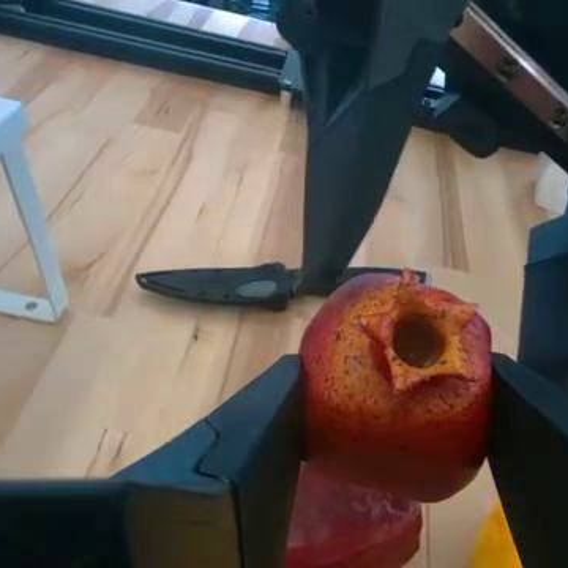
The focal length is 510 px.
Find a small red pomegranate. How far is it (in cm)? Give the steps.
Location: (396, 347)
Edges: (393, 277), (400, 494)
Apparent span = √((400 − 393)² + (494 − 277)²) = 217 px
Actual span ≈ 4.1 cm
Distance from the camera = focal length × actual span / apparent span = 510 × 4.1 / 217 = 9.6 cm
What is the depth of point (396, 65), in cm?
9.9
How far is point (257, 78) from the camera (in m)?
0.53
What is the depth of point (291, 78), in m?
0.52
